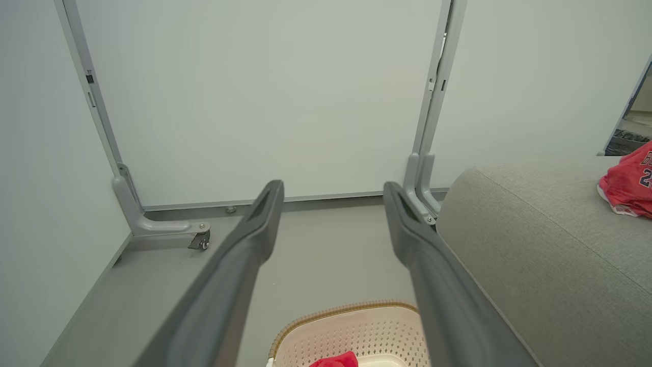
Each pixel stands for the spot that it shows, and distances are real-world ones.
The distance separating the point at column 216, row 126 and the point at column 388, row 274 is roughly 66.3 cm.
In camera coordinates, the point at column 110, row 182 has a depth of 60.9 cm.
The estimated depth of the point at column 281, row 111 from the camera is 75.6 cm.
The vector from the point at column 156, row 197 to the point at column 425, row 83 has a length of 94.8 cm.
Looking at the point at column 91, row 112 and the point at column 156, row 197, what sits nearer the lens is the point at column 91, row 112.
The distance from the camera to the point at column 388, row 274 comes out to 71.3 cm.
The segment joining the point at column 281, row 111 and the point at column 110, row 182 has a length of 48.3 cm.
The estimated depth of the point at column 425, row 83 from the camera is 80.9 cm.
